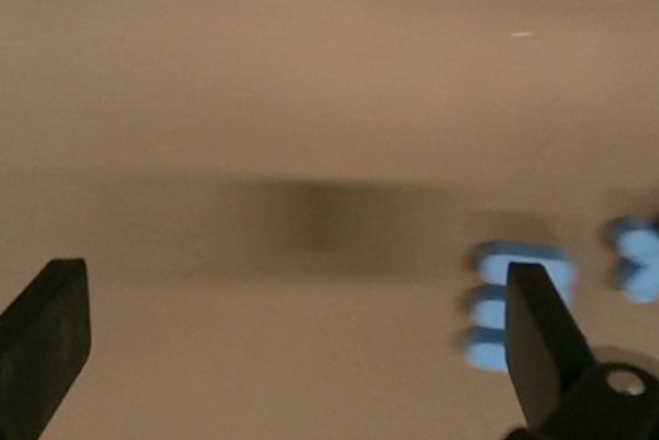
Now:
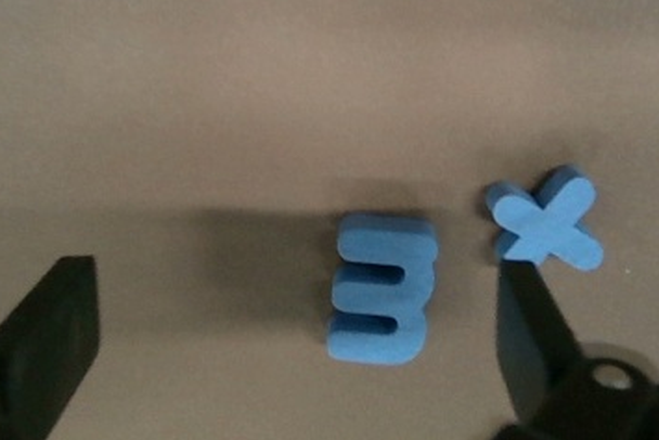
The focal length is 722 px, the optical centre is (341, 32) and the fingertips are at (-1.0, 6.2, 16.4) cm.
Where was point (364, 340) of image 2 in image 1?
[499, 351]
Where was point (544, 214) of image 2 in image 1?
out of view
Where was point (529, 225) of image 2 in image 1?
[654, 257]
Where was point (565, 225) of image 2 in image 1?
out of view
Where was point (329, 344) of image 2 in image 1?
[470, 353]
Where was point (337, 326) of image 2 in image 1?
[480, 339]
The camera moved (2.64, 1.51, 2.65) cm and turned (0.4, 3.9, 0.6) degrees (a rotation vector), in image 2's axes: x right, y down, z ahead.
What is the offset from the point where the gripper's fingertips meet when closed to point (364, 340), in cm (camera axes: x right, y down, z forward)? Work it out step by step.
In image 1: (499, 351)
Lens distortion: small
Without the rotation = (499, 351) rotated by (-0.4, -3.9, -0.6) degrees = (452, 352)
Shift in x = 452 - 364 = 88 px
Pixels from centre = 452 - 341 = 111 px
Depth = (focal length · move right - pixels from centre · move ahead) / shift = (722 · 2.64 - 111 · 2.65) / 88 = (1906.08 - 294.15) / 88 = 1611.93 / 88 = 18.3 cm
Right of the camera = (x - centre x) · depth / focal length = (364 - 341) · 18.3 / 722 = 0.6 cm
Down from the camera = (y - centre y) · depth / focal length = (340 - 32) · 18.3 / 722 = 7.8 cm
Offset = (right, down, depth) - fingertips = (0.6, 7.8, 18.3) - (-1.0, 6.2, 16.4) = (1.6, 1.6, 1.9) cm
If I closed now, would that point be between the fingertips? no
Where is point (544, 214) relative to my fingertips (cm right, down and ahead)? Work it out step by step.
In image 1: out of view, so can't triangulate
Estimated depth ≈ 16.7 cm
Right of the camera = (x - centre x) · depth / focal length = (544 - 341) · 16.7 / 722 = 4.7 cm
Down from the camera = (y - centre y) · depth / focal length = (214 - 32) · 16.7 / 722 = 4.2 cm
Offset = (right, down, depth) - fingertips = (4.7, 4.2, 16.7) - (-1.0, 6.2, 16.4) = (5.7, -2.0, 0.3) cm
If I closed now, would that point be between the fingertips? no
